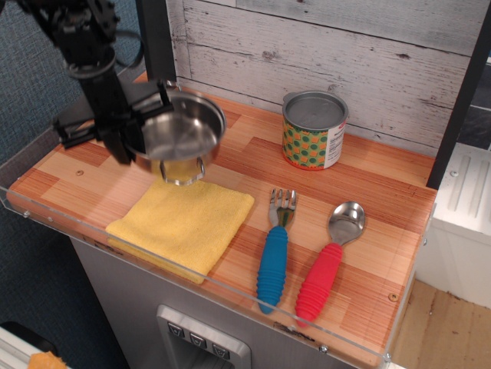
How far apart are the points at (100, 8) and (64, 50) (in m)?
0.04
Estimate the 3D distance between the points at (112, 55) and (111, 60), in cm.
0.6
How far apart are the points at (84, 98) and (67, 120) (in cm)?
2.8
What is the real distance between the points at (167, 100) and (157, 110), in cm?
1.3
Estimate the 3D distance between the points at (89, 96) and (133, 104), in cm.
3.8
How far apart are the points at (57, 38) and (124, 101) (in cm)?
7.5
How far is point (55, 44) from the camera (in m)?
0.34
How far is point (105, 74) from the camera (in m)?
0.35
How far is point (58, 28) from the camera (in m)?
0.33
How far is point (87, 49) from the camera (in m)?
0.34
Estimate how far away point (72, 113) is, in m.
0.39
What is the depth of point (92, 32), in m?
0.33
